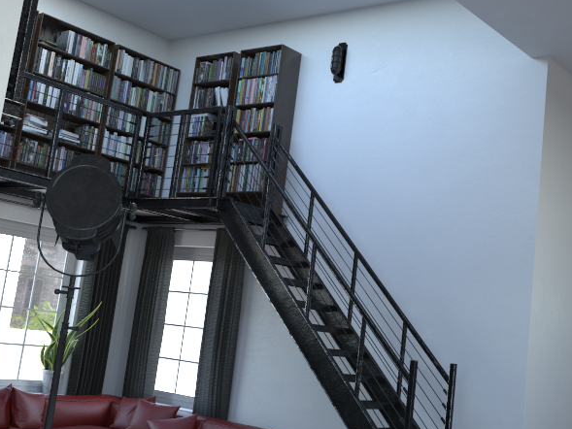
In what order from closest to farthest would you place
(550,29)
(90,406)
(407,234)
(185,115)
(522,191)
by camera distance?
1. (550,29)
2. (522,191)
3. (407,234)
4. (185,115)
5. (90,406)

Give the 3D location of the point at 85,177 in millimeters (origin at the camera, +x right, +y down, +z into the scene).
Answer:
(-830, -158, 3652)

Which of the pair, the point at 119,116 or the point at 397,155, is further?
the point at 119,116

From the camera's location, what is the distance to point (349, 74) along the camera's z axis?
800 centimetres

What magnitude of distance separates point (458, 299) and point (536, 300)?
63cm

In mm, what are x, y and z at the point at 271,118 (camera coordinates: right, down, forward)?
(-136, -909, 8167)

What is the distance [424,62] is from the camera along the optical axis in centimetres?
746

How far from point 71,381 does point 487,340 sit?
171 inches

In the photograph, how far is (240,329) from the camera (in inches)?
326

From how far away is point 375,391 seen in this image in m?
6.85

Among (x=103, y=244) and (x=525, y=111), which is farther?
(x=103, y=244)

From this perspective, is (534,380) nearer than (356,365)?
Yes

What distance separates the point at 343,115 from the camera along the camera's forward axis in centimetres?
795

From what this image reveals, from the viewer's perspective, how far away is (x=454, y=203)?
23.0 ft

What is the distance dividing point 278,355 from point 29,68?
3542 millimetres

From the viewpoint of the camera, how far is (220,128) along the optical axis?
7.65m

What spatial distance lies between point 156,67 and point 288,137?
6.33 feet

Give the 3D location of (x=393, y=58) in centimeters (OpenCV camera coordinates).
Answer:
(97, -141, 769)

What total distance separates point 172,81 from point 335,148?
2450mm

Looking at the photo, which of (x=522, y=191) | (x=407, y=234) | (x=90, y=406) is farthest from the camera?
(x=90, y=406)

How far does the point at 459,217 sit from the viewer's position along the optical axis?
6.96m

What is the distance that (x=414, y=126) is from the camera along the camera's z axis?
24.3 ft

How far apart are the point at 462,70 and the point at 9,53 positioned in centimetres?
480
